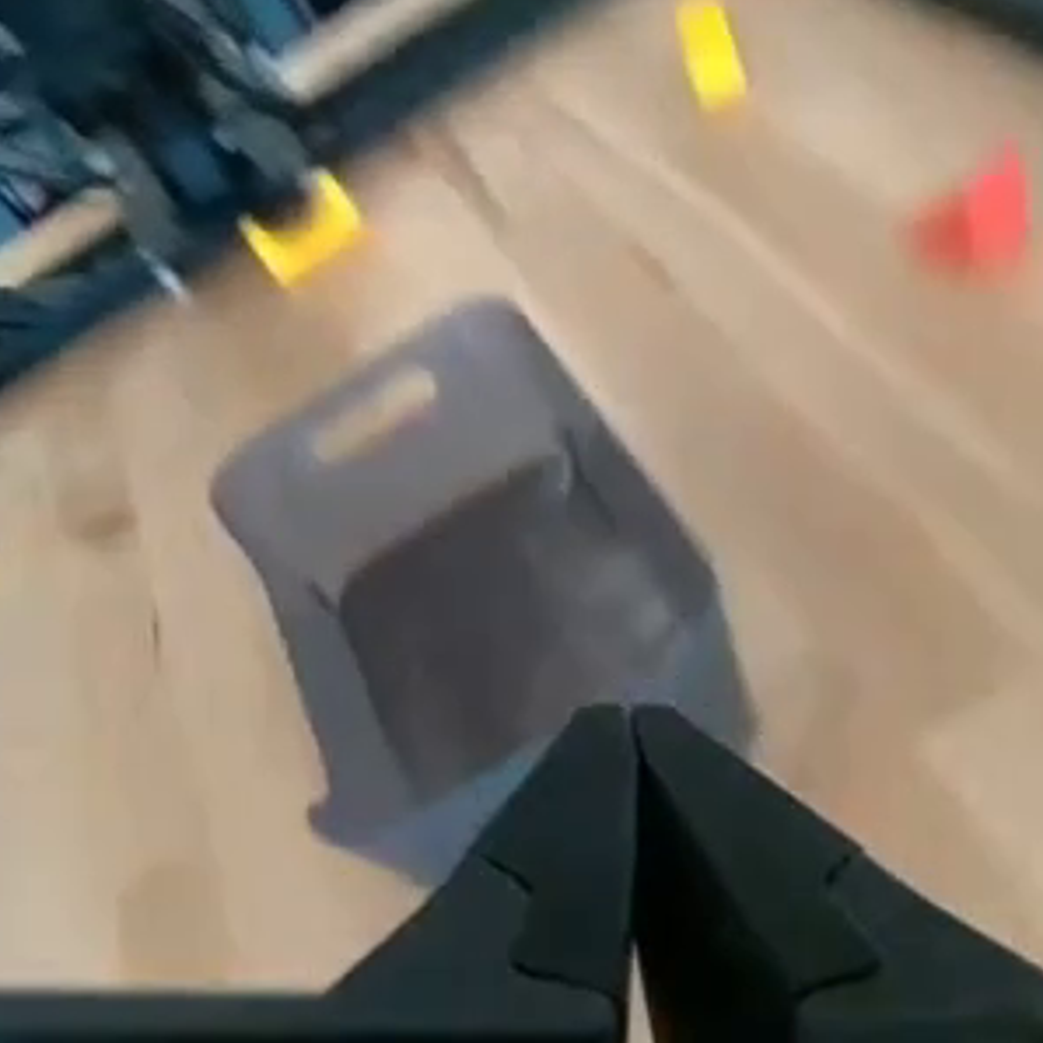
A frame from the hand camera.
Operator: how wide the red block at (x=971, y=232) is, in cm? No need to be exact. Digits only.
Robot: 4
Operator: Give the 3D distance separating the red block at (x=971, y=232) and the grey bin at (x=488, y=579). (Unit: cm) No need to be exact. Digits only.
Robot: 24
